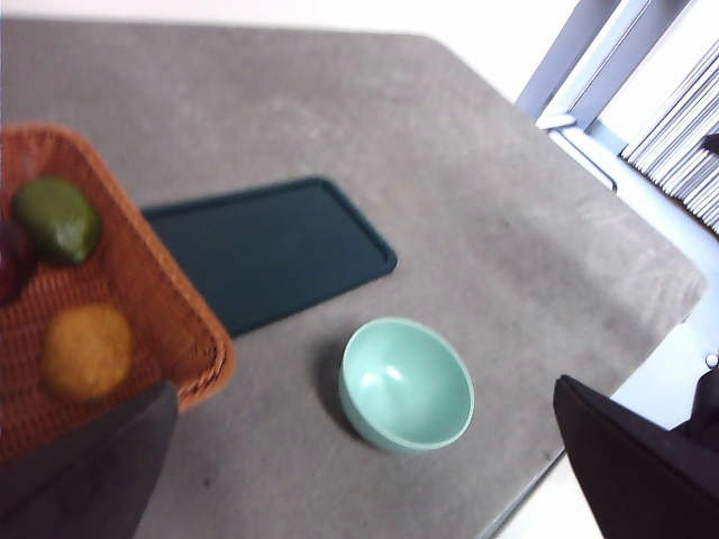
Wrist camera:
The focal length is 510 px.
Of point <132, 513> and point <448, 279>, which sits deeper in the scene?
(1) point <448, 279>
(2) point <132, 513>
-> (1) point <448, 279>
Which is the more faraway one, point <412, 257> or point <573, 211>?
(1) point <573, 211>
(2) point <412, 257>
-> (1) point <573, 211>
How far from the camera would you say point <41, 54> is?
(1) 15.4 inches
(2) 23.5 inches
-> (2) 23.5 inches
Camera-to-point <23, 32> range?
(1) 24.1 inches
(2) 51.7 inches
-> (1) 24.1 inches
Depth reading at point <399, 492>?
(1) 45.0 inches
(2) 16.4 inches
(3) 27.2 inches
-> (2) 16.4 inches
